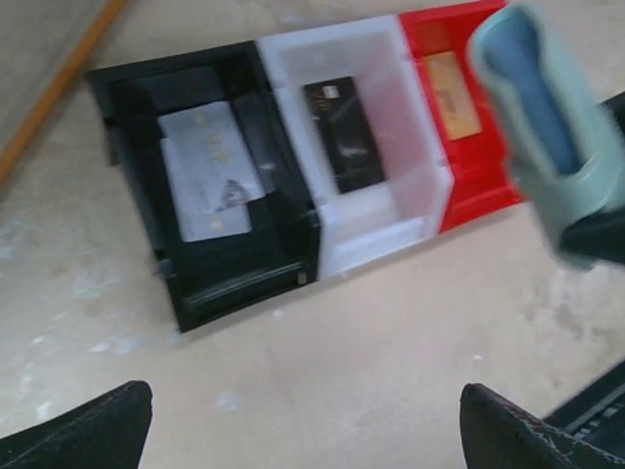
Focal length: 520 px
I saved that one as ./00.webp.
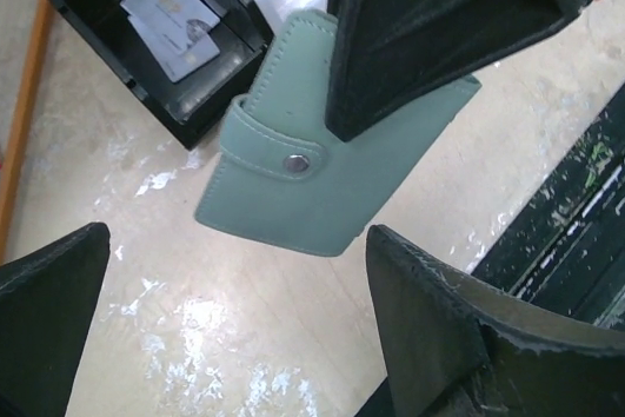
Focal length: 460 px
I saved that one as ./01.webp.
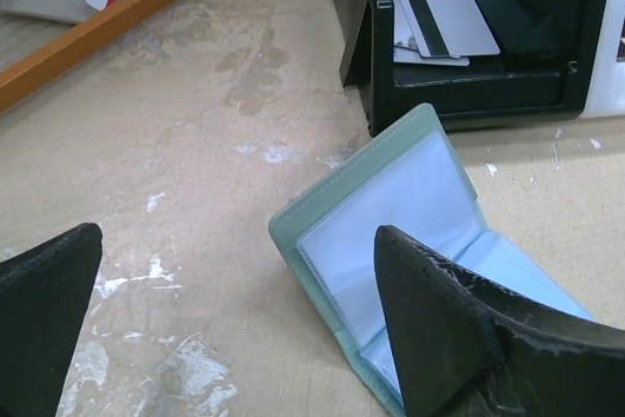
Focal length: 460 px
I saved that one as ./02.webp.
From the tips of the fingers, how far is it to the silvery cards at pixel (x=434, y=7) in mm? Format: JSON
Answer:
{"value_mm": 249}
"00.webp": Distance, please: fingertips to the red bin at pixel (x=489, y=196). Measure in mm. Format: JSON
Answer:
{"value_mm": 387}
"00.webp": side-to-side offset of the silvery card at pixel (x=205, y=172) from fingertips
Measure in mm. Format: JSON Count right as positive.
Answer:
{"right_mm": -96}
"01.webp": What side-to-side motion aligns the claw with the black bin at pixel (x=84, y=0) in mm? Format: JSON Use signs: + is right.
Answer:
{"right_mm": -153}
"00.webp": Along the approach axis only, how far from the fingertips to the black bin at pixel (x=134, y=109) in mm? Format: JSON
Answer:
{"value_mm": 290}
